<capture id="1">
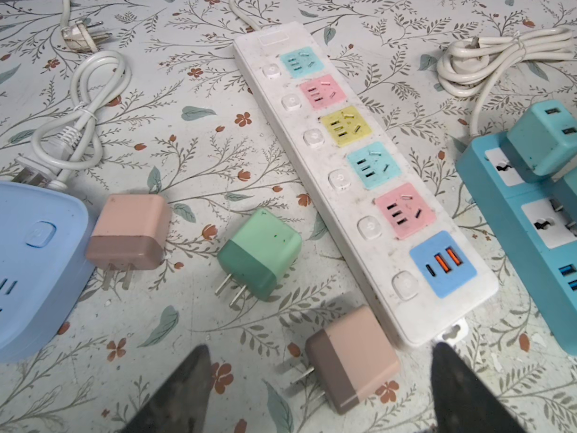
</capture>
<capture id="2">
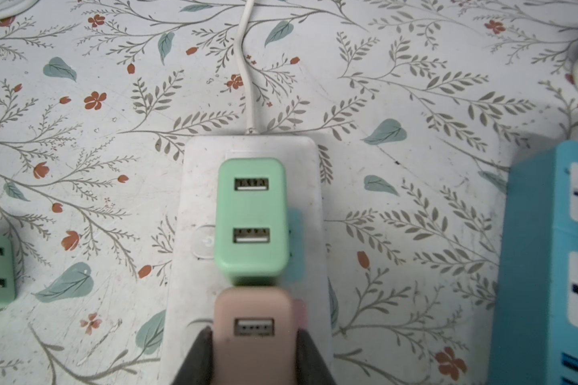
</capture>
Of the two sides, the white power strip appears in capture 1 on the right.
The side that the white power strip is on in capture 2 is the left.
